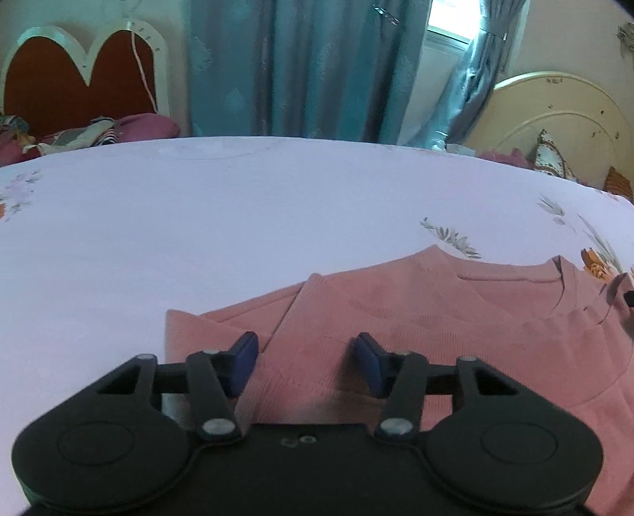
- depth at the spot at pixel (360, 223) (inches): 10
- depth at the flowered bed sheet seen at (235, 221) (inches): 10
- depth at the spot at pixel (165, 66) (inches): 35
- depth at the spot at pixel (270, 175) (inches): 12
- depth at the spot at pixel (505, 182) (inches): 14
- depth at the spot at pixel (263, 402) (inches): 5
